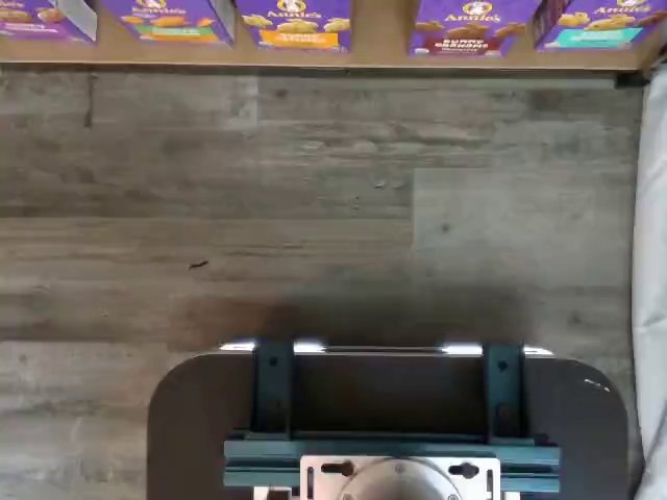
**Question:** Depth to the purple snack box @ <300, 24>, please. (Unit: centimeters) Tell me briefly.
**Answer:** The depth is 80.8 cm.

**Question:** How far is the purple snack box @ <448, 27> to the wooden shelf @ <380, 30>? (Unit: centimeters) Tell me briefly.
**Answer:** 14.7 cm or so.

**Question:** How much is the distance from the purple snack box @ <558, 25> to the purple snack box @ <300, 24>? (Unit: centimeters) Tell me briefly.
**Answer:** It comes to 33.2 cm.

